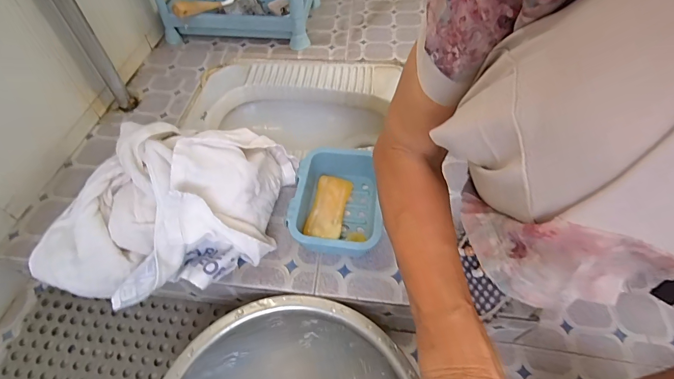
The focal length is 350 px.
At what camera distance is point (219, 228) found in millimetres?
439

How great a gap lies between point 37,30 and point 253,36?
1.434 ft

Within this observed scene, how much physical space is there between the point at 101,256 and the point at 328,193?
1.085ft

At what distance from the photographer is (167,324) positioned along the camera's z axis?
1.787 feet

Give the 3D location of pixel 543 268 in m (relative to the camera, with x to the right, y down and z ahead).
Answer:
(0.095, 0.037, 0.169)

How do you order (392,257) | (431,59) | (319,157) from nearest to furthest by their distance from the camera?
(431,59) < (392,257) < (319,157)

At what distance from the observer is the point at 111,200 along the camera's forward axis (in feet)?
1.59

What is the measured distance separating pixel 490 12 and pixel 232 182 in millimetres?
364

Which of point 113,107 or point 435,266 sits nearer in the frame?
point 435,266

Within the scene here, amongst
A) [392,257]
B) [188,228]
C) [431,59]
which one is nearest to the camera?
[431,59]

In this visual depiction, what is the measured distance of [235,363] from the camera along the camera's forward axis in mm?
446

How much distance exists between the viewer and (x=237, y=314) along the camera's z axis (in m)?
0.46

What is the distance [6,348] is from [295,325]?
1.518 feet

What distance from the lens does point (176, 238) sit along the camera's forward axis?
43.3 centimetres

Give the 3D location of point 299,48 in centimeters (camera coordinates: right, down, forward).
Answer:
(-9.4, -34.6, 83.3)

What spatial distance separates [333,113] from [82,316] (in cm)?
61.7

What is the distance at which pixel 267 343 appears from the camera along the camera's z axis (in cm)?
46.1

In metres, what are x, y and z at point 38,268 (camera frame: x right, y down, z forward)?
(-0.436, 0.115, 0.483)

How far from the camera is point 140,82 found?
0.78 metres

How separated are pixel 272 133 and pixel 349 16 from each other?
43.3 centimetres

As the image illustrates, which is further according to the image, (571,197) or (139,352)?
(139,352)

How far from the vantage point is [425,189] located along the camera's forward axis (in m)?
0.33

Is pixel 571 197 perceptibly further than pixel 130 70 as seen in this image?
No
